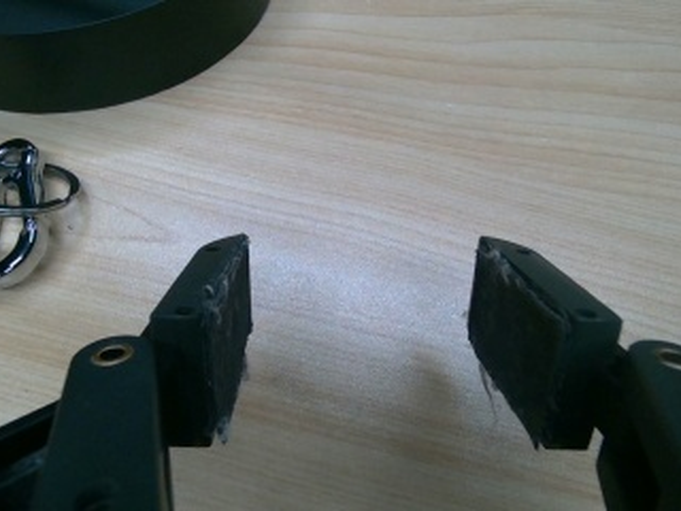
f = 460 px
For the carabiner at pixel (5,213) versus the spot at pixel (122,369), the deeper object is the carabiner at pixel (5,213).
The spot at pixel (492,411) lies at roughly 4.5 in from the camera.
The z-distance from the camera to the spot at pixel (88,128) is 5.9 in.
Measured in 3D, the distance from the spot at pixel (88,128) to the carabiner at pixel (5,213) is 1.7 in.
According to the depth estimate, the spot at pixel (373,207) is 5.6 in from the camera.
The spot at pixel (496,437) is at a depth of 4.4 in.
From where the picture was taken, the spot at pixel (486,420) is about 4.5 in away.
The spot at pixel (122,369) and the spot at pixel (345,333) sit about 2.7 in from each other.
